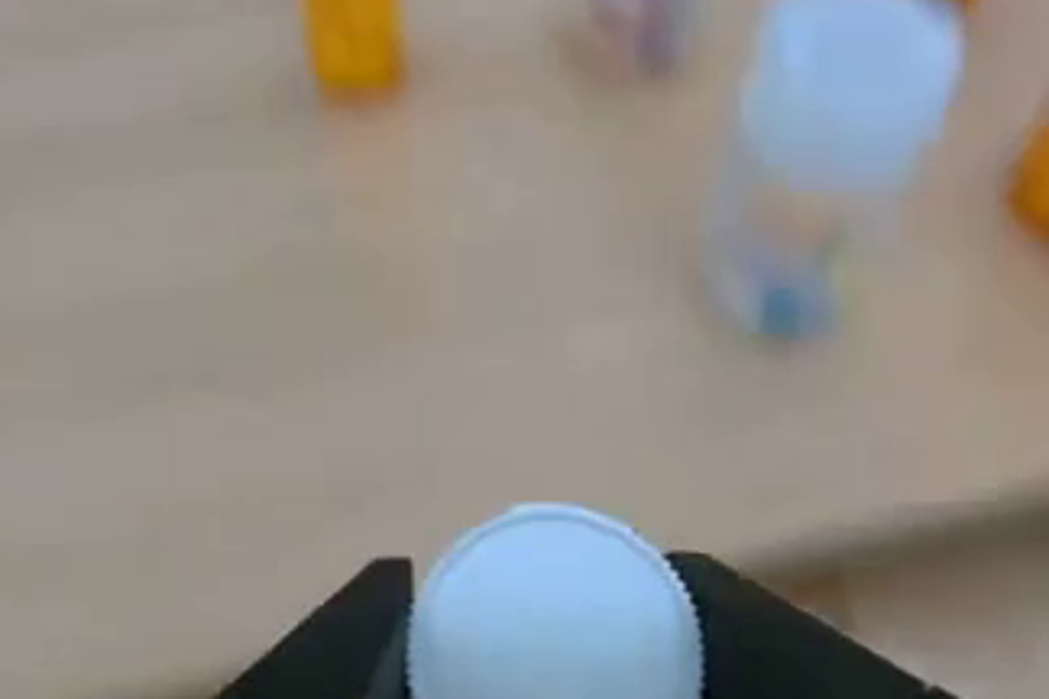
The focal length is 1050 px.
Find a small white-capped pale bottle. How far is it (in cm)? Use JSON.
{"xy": [856, 66], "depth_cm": 16.1}
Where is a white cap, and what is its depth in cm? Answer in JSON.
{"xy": [552, 635], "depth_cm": 9.3}
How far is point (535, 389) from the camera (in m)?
0.205
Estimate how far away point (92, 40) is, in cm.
26.2
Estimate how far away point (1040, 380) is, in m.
0.201
